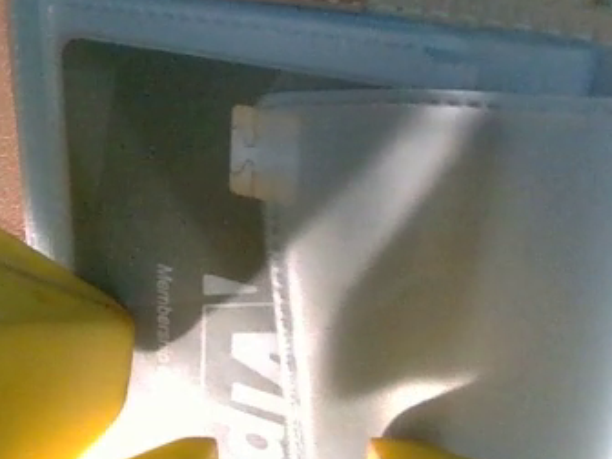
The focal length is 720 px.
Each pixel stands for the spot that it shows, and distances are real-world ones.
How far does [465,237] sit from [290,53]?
1.15 inches

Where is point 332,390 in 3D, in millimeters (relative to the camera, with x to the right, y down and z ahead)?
(3, 21, 96)

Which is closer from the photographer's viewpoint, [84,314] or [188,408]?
[84,314]

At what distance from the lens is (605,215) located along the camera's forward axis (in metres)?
0.075

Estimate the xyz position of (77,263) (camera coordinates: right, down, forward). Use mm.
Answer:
(-35, 5, 108)

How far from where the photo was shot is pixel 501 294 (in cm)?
8.1

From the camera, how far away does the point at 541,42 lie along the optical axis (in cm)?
7.5

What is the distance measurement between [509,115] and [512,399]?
0.112ft

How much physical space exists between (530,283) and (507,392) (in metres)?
0.015

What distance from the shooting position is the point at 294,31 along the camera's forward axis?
0.083 metres

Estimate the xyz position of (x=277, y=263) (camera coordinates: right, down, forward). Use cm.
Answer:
(-0.4, 0.4, 9.2)

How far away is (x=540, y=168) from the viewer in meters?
0.075

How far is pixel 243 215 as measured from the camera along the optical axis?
0.092 meters

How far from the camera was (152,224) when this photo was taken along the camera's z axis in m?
0.099

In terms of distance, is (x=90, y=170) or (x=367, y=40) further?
(x=90, y=170)

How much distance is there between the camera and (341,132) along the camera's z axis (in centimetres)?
8.2

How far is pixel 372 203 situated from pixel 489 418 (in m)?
0.030

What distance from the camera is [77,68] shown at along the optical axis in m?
0.097

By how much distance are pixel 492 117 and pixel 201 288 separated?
0.047m

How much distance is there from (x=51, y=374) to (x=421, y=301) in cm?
4.4

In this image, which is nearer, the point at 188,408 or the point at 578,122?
the point at 578,122
